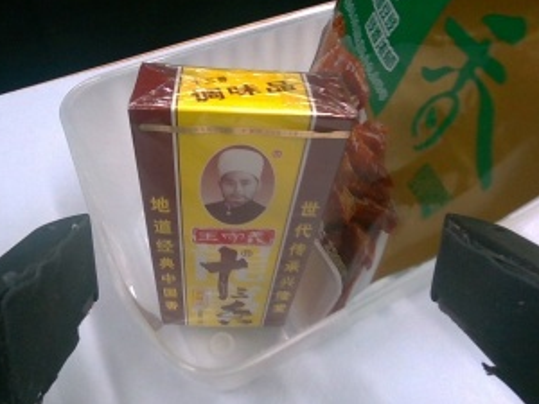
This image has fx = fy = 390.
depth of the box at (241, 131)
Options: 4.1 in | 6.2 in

4.1 in

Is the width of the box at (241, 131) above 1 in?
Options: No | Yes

Yes

